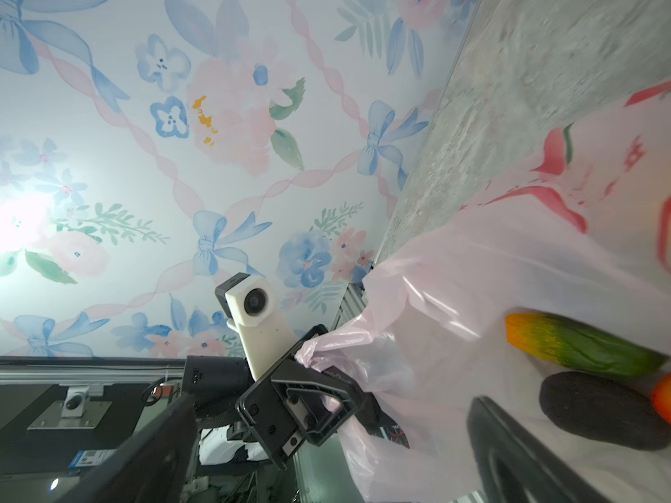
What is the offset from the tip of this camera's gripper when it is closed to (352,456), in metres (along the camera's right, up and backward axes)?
(0.011, -0.080, -0.098)

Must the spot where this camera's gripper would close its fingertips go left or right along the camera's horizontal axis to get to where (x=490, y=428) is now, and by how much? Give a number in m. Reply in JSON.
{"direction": "right", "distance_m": 0.045}

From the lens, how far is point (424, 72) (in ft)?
1.96

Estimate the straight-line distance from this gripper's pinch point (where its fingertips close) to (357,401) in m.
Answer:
0.09

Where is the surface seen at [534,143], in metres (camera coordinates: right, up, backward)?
(0.262, 0.133, -0.370)

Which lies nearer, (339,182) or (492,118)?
(492,118)

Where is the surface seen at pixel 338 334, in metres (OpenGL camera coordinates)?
(0.002, -0.058, -0.210)

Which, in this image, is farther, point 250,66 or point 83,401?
point 83,401

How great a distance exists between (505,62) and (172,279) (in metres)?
0.71

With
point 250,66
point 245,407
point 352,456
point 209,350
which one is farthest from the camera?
point 209,350

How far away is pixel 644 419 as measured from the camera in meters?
0.19

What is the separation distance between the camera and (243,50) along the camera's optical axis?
0.48 m

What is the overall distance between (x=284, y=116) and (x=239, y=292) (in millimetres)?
419

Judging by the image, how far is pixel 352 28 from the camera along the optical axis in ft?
1.71

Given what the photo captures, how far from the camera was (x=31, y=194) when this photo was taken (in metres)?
0.46

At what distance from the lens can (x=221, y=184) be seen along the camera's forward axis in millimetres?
547

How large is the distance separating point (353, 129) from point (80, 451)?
78.8cm

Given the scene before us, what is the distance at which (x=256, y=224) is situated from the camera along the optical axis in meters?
0.61

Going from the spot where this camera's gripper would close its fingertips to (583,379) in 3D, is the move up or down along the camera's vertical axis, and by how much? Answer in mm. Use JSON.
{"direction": "down", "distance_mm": 38}

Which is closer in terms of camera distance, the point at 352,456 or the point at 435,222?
the point at 352,456

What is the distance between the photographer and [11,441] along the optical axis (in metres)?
0.51

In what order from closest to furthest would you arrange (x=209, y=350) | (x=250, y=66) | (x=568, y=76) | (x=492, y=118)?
(x=568, y=76) < (x=492, y=118) < (x=250, y=66) < (x=209, y=350)

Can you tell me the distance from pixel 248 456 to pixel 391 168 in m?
0.62

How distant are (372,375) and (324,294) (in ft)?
1.83

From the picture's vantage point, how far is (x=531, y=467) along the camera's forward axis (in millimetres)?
66

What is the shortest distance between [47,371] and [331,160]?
0.72m

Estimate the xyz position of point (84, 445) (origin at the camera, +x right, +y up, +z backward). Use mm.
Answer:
(-482, -349, -542)
